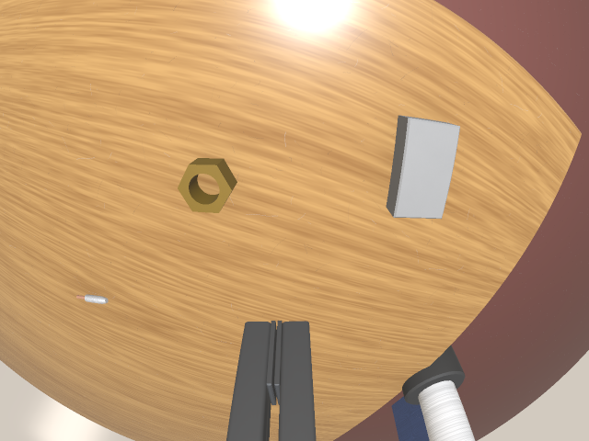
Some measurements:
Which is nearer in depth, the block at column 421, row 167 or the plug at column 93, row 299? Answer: Closer: the block
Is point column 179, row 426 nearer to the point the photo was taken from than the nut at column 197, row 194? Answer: no
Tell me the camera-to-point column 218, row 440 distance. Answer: 0.428 meters, roughly.
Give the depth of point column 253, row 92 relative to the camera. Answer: 0.152 meters from the camera.
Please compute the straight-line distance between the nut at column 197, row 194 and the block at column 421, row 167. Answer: Straight line: 0.146 meters.
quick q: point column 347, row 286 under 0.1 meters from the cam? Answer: no
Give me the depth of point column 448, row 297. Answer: Maybe 0.226 meters.
